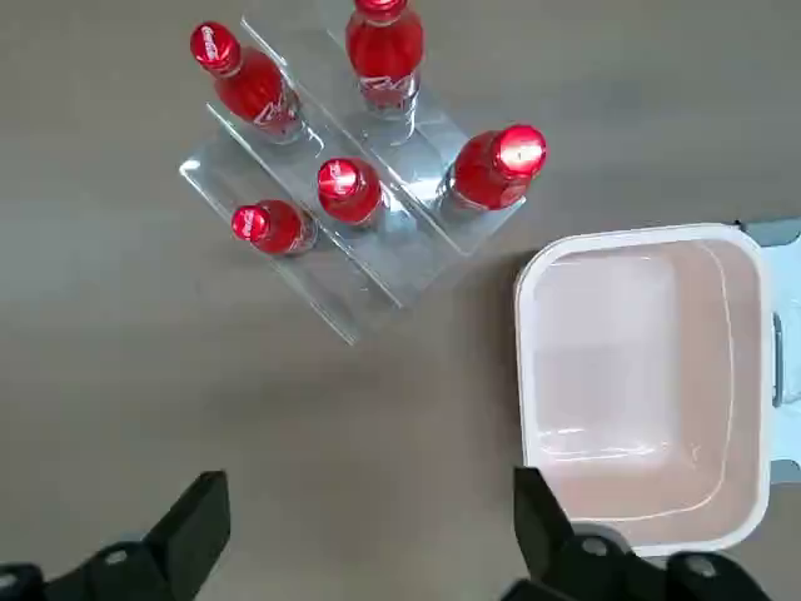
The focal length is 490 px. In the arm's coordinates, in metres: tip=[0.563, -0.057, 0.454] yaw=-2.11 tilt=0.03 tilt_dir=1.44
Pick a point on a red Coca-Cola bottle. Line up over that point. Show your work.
Red Coca-Cola bottle: at (273, 226)
Spot straight below the gripper: (405, 301)
Offset right in the picture ≈ -0.102 m
Offset up in the picture ≈ 0.086 m
Picture right, in the arm's axes = (cos(yaw), sin(yaw)) = (cos(-2.11), sin(-2.11)) = (-0.513, -0.858)
Picture up, in the arm's axes = (-sin(yaw), cos(yaw)) = (0.858, -0.513)
Move = offset right * picture right + offset up * picture up = -0.102 * (-0.513, -0.858) + 0.086 * (0.858, -0.513) = (0.126, 0.043) m
Target = tip + move = (0.563, -0.057) + (0.126, 0.043) = (0.689, -0.014) m
Length of the move = sqrt(0.126^2 + 0.043^2) = 0.133 m
Lined up already (within 0.02 m)? 0.133 >= 0.02, so no
